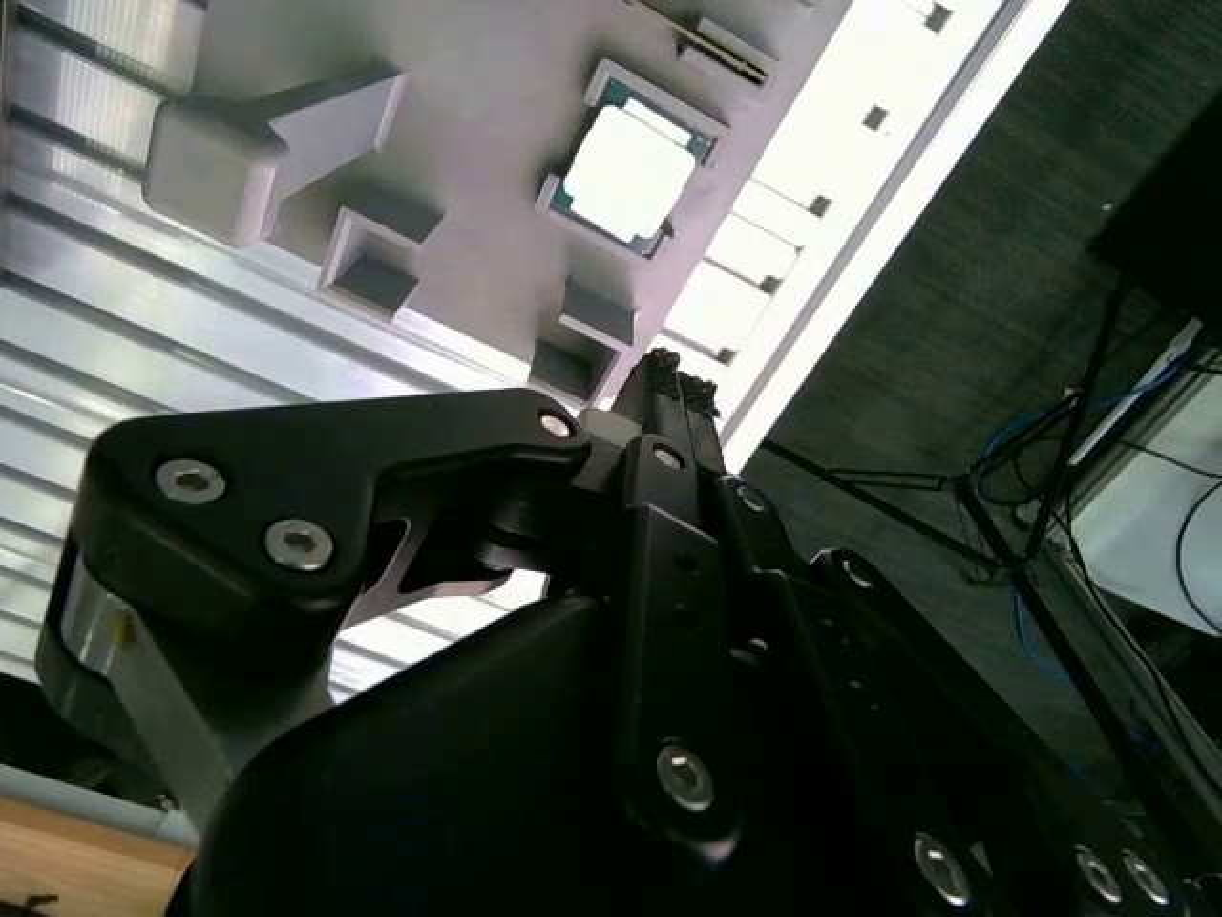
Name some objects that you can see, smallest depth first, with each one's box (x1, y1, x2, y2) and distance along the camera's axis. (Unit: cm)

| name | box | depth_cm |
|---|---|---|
| black tripod stand | [764, 281, 1222, 820] | 95.1 |
| blue cable | [1010, 585, 1073, 688] | 153.4 |

